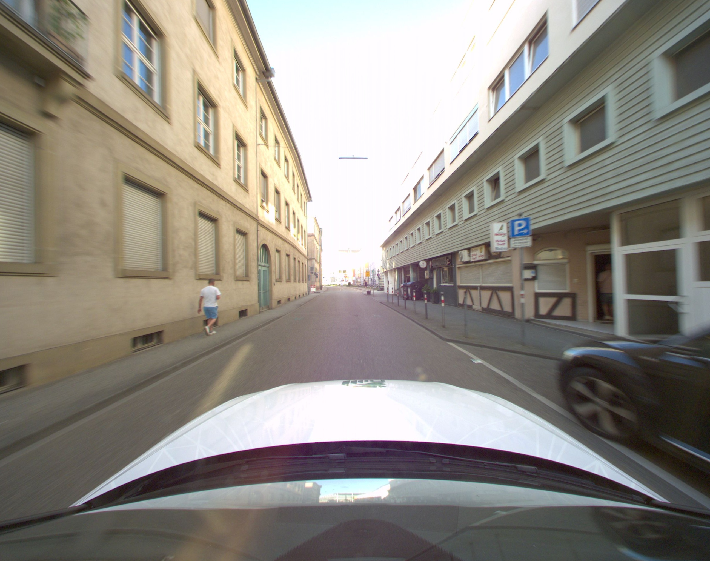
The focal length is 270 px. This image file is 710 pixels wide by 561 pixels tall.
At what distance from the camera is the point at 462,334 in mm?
7397

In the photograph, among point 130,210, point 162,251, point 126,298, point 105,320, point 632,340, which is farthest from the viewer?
point 162,251

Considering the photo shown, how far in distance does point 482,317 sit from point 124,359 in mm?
10877

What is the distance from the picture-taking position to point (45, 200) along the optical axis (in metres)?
4.26

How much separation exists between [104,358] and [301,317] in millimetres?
8006

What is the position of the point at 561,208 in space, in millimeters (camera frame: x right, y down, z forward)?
(5268, -1823, 6927)

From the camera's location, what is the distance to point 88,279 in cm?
489

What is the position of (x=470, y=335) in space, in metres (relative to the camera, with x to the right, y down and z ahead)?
(3.08, 1.54, 7.39)

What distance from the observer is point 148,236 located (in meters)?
6.60

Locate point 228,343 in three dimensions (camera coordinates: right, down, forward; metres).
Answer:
(-3.57, 1.75, 7.24)

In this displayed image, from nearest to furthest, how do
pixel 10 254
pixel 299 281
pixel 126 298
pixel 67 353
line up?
1. pixel 10 254
2. pixel 67 353
3. pixel 126 298
4. pixel 299 281

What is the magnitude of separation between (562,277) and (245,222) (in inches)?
501

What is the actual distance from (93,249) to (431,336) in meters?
7.89

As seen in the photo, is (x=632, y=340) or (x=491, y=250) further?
(x=491, y=250)

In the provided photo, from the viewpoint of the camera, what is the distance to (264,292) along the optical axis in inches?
631

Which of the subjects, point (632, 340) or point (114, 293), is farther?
point (114, 293)

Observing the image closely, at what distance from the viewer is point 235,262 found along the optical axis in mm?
11144

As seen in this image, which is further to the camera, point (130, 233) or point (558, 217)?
point (558, 217)

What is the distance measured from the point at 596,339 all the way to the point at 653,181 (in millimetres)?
4223

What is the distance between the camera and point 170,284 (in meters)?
7.12

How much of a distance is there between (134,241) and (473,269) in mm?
12403

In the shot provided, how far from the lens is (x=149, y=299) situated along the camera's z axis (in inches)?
251

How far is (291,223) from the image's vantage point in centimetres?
2270
